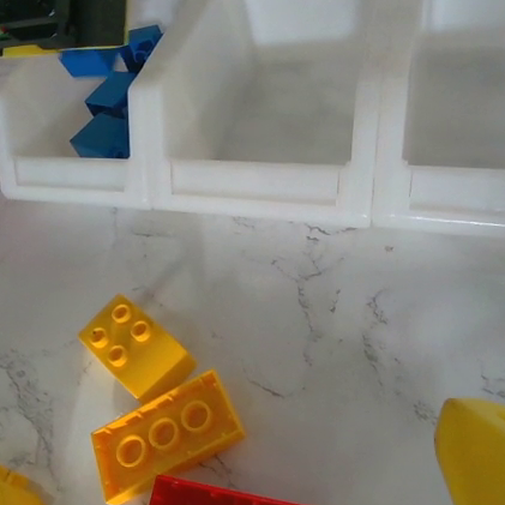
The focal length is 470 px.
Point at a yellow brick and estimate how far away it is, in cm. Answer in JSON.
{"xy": [186, 426], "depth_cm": 20.2}
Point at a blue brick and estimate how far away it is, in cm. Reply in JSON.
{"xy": [103, 138], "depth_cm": 31.9}
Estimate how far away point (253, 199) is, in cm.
24.2
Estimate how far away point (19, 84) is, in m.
0.32
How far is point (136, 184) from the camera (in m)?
0.27
